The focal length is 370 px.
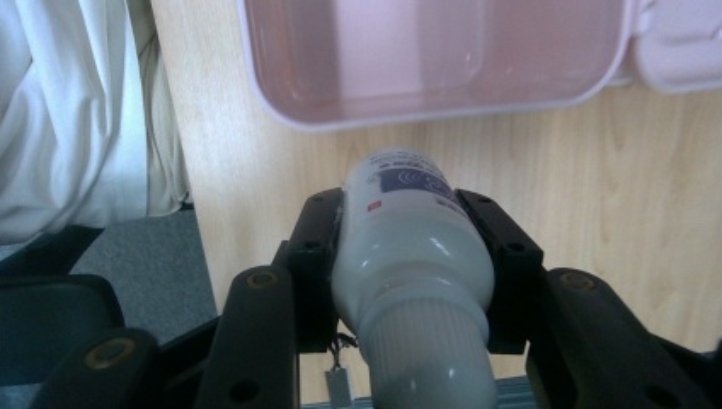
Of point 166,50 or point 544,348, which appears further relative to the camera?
point 166,50

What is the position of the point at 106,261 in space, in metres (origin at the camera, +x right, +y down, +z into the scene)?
(-0.623, 0.141, 0.902)

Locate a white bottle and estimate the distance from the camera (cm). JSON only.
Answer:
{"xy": [406, 247], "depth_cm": 6.6}

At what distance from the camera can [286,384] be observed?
48 millimetres

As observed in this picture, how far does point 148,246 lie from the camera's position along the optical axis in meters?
0.90

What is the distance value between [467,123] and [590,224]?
0.494 feet

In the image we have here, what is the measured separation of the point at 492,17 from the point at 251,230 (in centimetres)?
24.2

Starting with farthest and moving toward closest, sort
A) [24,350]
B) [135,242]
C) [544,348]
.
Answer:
[135,242] → [24,350] → [544,348]

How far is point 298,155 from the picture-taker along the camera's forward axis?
28.4 cm

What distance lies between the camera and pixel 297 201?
0.968 ft

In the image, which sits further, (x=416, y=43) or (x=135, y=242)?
(x=135, y=242)

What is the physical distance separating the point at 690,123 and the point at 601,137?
0.255 feet

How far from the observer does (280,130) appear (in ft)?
0.91

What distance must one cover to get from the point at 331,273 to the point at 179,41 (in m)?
0.25

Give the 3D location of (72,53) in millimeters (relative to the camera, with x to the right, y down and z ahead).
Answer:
(-194, -101, 247)

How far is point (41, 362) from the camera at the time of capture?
302 mm

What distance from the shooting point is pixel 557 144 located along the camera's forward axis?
0.988 feet

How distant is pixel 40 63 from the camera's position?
24.1 centimetres
